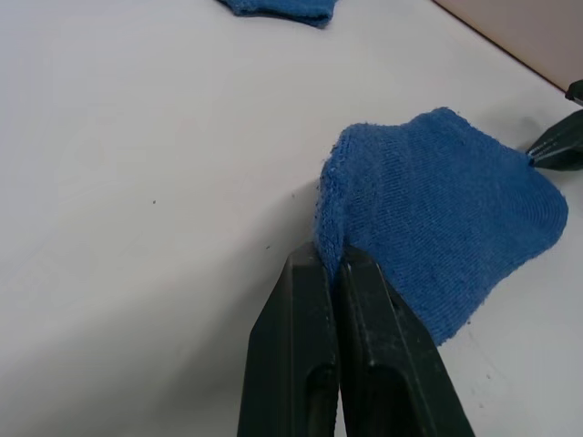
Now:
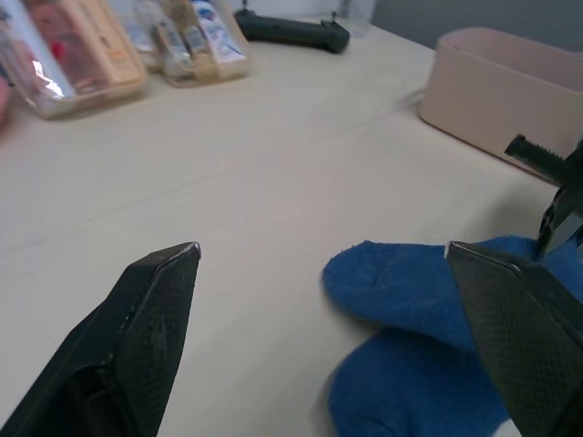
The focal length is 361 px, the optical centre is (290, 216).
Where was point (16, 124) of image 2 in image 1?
out of view
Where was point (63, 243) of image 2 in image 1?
out of view
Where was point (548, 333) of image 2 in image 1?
on the gripper
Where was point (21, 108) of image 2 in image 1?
out of view
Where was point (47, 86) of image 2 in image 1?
out of view
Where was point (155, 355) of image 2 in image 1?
on the gripper
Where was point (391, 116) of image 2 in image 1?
out of view
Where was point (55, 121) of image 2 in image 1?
out of view
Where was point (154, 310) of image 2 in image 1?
on the gripper
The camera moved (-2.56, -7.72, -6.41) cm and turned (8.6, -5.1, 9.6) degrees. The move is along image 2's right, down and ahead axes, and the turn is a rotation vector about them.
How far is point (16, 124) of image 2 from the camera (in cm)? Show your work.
Same point in image 1: out of view, so can't triangulate
Estimated depth ≈ 36.5 cm
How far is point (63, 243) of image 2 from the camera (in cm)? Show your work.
Same point in image 1: out of view, so can't triangulate
Estimated depth ≈ 25.9 cm
